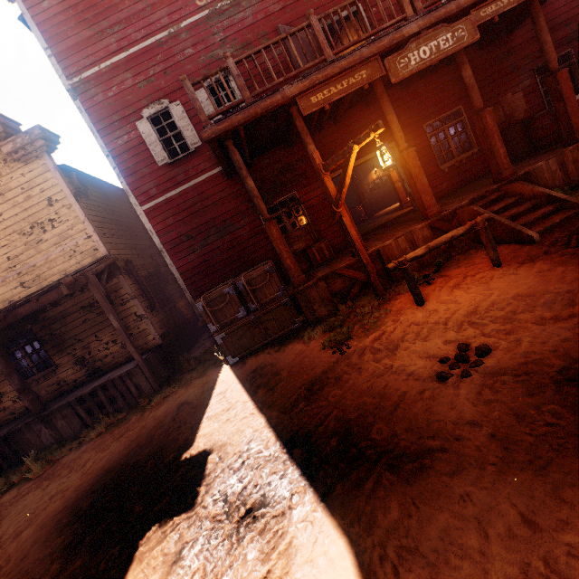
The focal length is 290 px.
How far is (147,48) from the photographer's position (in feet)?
27.9

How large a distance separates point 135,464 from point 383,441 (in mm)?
4219

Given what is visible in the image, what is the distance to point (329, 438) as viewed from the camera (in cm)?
314

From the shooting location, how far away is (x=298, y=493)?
265 centimetres

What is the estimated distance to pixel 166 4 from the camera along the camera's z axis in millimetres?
8383

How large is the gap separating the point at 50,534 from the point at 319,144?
10.5m

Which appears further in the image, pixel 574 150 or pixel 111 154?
pixel 111 154

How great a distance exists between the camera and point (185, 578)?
2.42 metres

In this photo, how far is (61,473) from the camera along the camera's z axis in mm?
5934

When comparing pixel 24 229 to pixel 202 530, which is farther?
pixel 24 229

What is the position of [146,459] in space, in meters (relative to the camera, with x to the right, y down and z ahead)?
(-2.34, 2.77, 4.73)

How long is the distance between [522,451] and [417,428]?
0.80 m

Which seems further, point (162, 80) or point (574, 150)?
point (162, 80)

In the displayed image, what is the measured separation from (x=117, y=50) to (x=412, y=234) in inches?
390

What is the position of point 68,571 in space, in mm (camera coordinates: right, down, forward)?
(-2415, 3076, 3160)

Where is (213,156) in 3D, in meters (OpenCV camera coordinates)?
(-2.38, -4.15, 9.01)

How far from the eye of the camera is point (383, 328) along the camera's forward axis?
16.3ft

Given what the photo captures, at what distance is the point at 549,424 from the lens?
2.15 m

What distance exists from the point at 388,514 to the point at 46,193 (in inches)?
447

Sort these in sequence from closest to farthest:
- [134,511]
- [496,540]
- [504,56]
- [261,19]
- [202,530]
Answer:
1. [496,540]
2. [202,530]
3. [134,511]
4. [261,19]
5. [504,56]

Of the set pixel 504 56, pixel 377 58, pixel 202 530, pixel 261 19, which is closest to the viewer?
pixel 202 530

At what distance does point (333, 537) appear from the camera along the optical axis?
2.14 m

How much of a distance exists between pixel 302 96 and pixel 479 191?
4.77 m
